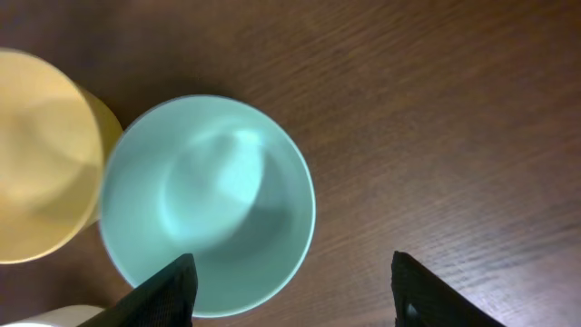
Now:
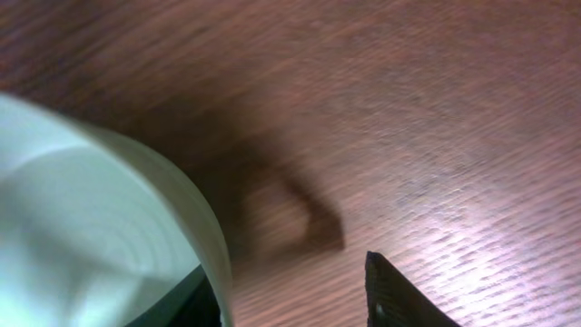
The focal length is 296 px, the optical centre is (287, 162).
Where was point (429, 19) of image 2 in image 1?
[418, 89]
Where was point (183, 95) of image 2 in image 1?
[295, 121]
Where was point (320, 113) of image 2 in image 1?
[363, 132]
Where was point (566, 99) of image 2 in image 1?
[489, 129]
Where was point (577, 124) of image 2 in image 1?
[496, 143]
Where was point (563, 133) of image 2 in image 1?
[490, 147]
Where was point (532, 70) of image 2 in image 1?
[471, 114]
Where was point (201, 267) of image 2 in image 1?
on the gripper
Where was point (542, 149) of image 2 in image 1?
[479, 155]
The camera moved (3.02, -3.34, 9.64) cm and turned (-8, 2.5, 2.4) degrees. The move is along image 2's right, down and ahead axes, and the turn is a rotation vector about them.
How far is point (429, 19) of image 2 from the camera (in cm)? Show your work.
Same point in image 1: (418, 89)
Lens distortion: small
With the camera's turn undone = (418, 89) rotated by (8, -2.5, -2.4) degrees = (404, 40)
Parallax in x = 404 - 429 = -25 px
Pixels from centre = 404 - 287 = 117 px
Depth = (focal length · move right - pixels from centre · move ahead) / parallax = (296 · 3.02 - 117 · 9.64) / (-25) = (893.92 - 1127.88) / (-25) = -233.96 / (-25) = 9.4 cm
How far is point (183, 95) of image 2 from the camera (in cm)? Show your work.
Same point in image 1: (295, 121)
Lens distortion: small
With the camera's turn undone = (295, 121) rotated by (8, -2.5, -2.4) degrees = (279, 78)
Parallax in x = 279 - 183 = 96 px
Pixels from centre = 279 - 287 = -8 px
Depth = (focal length · move right - pixels from centre · move ahead) / parallax = (296 · 3.02 - (-8) · 9.64) / 96 = (893.92 - (-77.12)) / 96 = 971.04 / 96 = 10.1 cm
